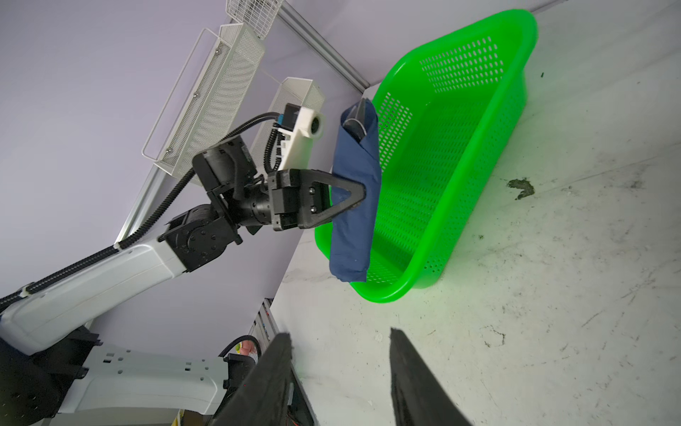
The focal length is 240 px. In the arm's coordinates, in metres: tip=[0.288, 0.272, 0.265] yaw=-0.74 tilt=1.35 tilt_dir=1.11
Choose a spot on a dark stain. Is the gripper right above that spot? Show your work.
Dark stain: pixel (521, 184)
Where the gripper would land: (549, 395)
Error right in the picture: about 0.075 m, ignoring height (the point only appears left of the landing spot because of the viewpoint)
Error up in the picture: about 0.191 m
Picture right, in the arm's axes = (cos(yaw), sin(yaw)) = (cos(-0.74), sin(-0.74)) = (0.738, -0.674)
Picture up, in the arm's axes = (-sin(yaw), cos(yaw)) = (0.674, 0.738)
Move = error right * picture right + error up * picture up = 0.075 * (0.738, -0.674) + 0.191 * (0.674, 0.738) = (0.184, 0.090) m
Goal = tip + move = (0.288, 0.272) + (0.184, 0.090) = (0.472, 0.362) m
Distance to move = sqrt(0.184^2 + 0.090^2) = 0.205 m
Lined up (within 0.02 m)? 0.205 >= 0.02, so no
